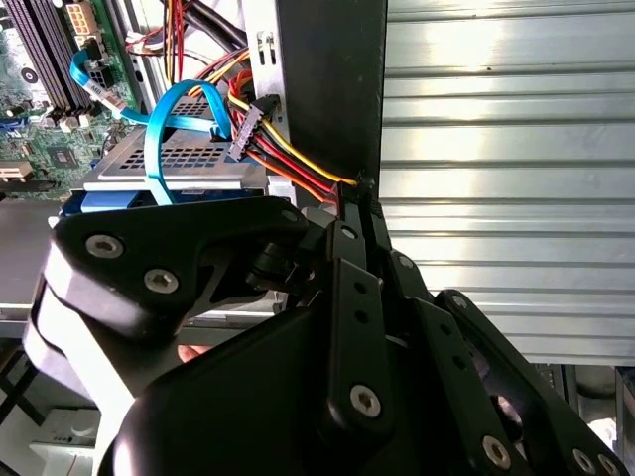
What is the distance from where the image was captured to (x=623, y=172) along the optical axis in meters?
0.34

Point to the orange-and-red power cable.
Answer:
(288, 164)

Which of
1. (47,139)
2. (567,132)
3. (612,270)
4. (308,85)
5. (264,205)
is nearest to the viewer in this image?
(264,205)

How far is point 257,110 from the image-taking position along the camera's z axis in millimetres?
144

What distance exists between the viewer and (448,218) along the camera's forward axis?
1.280 feet

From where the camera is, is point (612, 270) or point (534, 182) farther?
point (612, 270)

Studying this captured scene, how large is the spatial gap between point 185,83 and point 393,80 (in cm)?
18.5

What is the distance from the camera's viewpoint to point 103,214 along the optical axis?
0.261 feet

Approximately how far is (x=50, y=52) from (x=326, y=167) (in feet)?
0.88

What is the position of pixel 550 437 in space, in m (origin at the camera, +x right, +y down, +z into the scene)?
(0.050, 0.043, 0.083)

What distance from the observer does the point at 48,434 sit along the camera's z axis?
7.822 ft

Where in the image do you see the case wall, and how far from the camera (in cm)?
[332,89], 14.3 cm

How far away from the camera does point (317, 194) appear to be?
163 mm

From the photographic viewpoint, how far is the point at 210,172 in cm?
21.7

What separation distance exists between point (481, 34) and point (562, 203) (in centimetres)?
18.2

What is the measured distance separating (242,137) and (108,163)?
13.1 centimetres

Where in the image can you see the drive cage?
(168,164)

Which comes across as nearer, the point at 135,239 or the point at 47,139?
the point at 135,239

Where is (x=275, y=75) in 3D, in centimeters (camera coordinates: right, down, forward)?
(-1.5, -5.9, 14.5)

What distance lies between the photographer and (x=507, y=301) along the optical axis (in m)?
0.46
